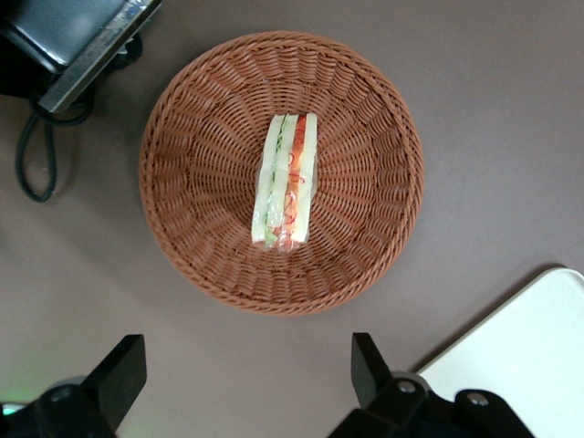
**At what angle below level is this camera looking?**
77 deg

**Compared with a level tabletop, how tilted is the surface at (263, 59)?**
55 deg

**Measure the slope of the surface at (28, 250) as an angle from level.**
0 deg

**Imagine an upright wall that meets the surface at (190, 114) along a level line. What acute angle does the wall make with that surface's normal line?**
59 deg

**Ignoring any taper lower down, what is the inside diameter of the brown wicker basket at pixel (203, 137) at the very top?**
27.4 centimeters

